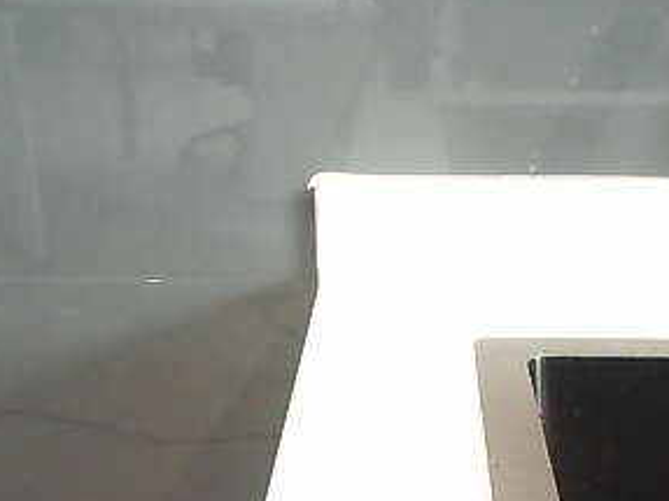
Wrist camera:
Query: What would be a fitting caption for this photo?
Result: The corner of a bright white surface stands out against a shiny grey background with faint reflections.
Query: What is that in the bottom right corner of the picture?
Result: It's a dark, nearly black panel or opening with a greyish-beige border, though exactly what it belongs to isn't clear.
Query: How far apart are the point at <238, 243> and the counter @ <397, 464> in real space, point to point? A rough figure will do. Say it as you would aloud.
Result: two hundred eighty millimetres
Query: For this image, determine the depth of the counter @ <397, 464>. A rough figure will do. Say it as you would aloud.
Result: four hundred two millimetres
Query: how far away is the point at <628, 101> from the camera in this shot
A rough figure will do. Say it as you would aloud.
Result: six hundred sixteen millimetres
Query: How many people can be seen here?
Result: There are no people to be seen in this photo.
